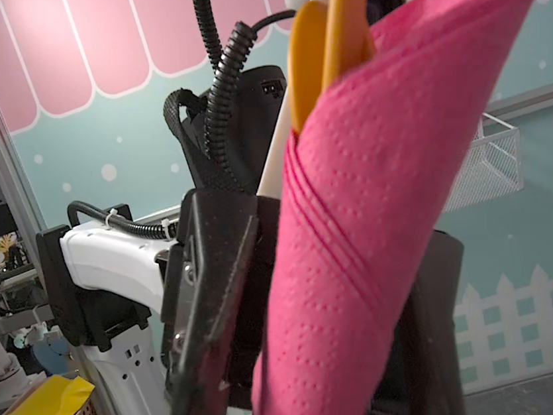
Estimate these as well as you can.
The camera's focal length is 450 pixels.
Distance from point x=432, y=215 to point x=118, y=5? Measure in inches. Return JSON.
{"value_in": 31.8}
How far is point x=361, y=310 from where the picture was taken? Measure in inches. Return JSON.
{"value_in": 2.7}
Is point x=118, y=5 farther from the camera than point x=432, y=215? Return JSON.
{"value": true}
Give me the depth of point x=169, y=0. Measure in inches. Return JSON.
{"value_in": 29.8}
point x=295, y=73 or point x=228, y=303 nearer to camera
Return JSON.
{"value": "point x=295, y=73"}
